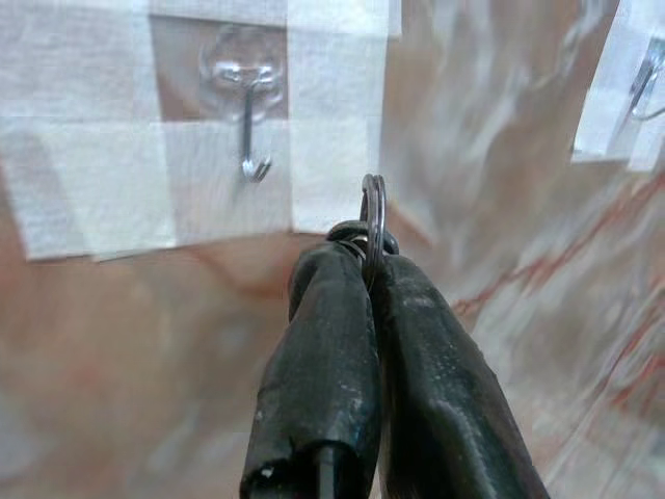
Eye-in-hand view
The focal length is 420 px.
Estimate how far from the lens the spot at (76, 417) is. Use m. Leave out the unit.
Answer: 0.126
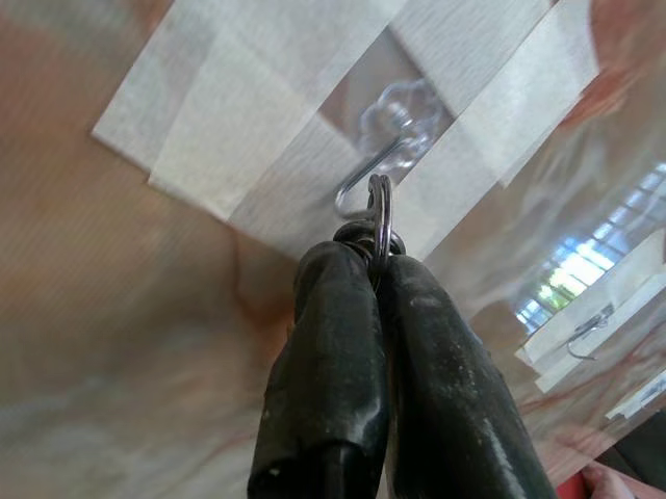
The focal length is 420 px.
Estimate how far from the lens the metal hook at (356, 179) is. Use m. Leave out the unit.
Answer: 0.111
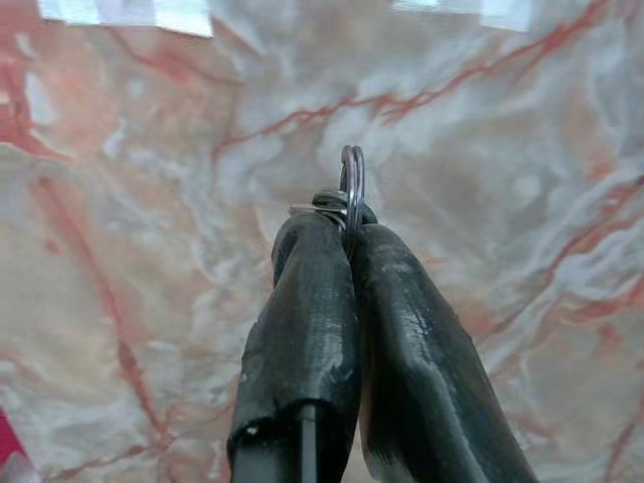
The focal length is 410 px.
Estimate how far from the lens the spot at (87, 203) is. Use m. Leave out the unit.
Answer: 0.317
